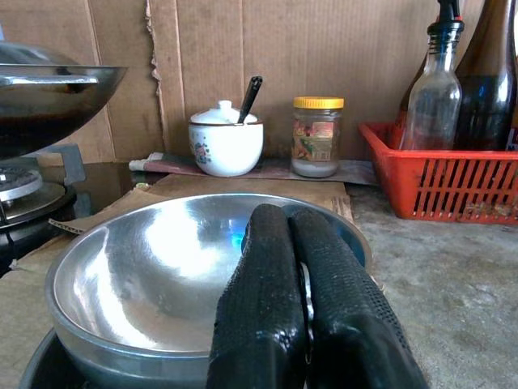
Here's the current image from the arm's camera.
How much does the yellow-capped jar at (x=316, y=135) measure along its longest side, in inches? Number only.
4.5
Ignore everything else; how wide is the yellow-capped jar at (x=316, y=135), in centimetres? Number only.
6.7
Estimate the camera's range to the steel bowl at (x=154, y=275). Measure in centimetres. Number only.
19.9
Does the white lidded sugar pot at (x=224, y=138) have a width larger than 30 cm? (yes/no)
No.
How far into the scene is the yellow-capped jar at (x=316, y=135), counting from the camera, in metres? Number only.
0.474
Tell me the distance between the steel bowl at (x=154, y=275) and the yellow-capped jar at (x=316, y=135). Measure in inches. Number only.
13.3
